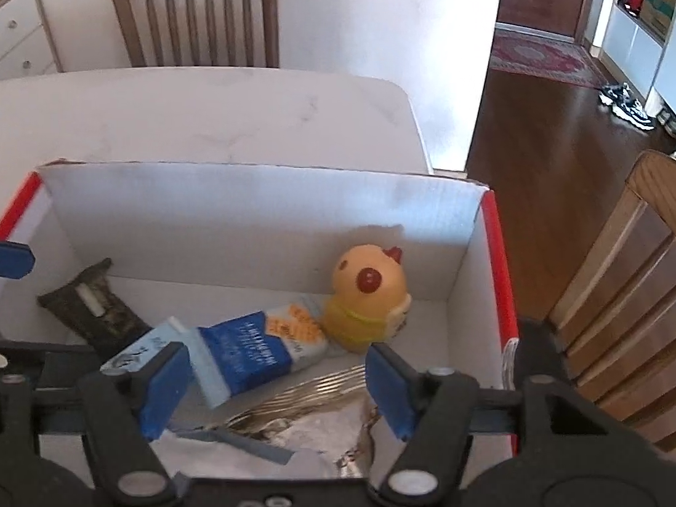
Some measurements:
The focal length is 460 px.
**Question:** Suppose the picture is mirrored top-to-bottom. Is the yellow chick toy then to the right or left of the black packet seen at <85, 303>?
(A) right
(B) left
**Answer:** A

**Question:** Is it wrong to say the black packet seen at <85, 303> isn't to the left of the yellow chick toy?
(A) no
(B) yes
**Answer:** B

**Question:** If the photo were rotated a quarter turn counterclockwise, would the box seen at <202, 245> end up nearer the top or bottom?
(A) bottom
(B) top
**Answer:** A

